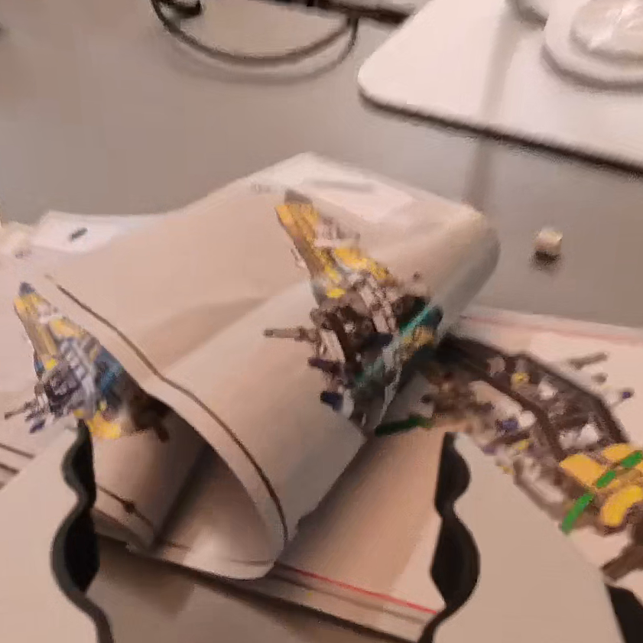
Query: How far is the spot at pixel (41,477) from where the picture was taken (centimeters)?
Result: 10.3 cm
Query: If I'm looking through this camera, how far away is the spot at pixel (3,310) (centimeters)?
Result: 27.2 cm
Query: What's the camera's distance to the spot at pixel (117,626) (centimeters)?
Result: 16.8 cm
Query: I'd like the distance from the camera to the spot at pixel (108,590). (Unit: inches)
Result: 7.0 in
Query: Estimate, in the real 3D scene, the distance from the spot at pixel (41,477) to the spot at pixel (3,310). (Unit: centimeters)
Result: 19.4 cm
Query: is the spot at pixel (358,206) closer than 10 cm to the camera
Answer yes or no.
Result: No
